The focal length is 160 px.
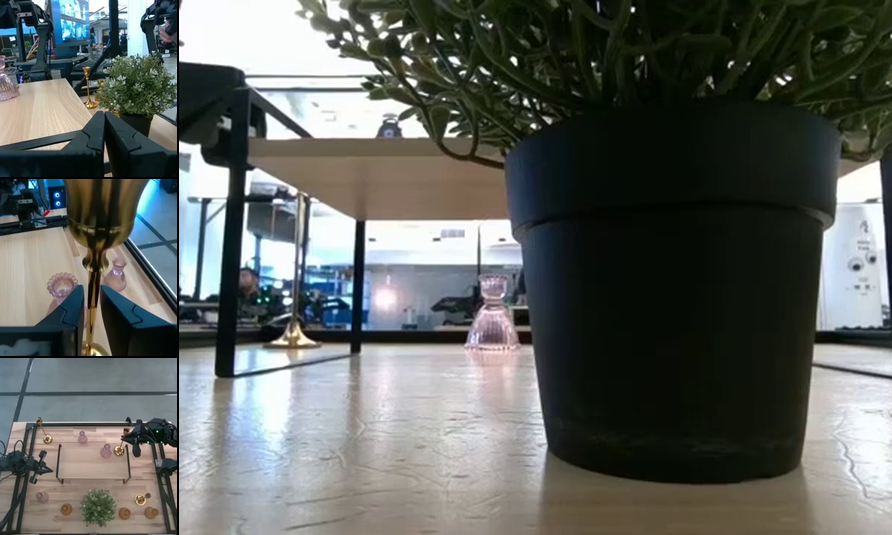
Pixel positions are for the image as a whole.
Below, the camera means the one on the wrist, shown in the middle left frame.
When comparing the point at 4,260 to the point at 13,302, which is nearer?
the point at 13,302

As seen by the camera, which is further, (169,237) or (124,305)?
(169,237)

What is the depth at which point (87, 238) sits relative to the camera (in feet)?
0.227

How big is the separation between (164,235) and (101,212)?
242.9cm

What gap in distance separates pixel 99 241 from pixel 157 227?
2555mm

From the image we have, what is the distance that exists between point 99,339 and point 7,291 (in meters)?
0.236

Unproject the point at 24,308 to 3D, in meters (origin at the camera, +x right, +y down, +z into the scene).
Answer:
(-0.111, 0.071, 0.270)

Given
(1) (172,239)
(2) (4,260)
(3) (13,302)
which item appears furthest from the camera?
(1) (172,239)

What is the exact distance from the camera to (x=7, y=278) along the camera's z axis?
31.6 cm

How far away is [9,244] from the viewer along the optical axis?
391 mm

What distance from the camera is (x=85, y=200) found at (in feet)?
0.199

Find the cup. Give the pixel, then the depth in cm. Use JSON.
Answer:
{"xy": [102, 208], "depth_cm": 6.1}

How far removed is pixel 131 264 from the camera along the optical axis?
56.0cm

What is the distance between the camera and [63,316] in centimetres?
6.5

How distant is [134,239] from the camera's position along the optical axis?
214.5cm

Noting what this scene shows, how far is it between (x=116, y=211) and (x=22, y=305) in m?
0.263

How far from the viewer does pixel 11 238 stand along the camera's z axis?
1.349 ft

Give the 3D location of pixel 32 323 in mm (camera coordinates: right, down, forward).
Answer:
(-91, 91, 252)
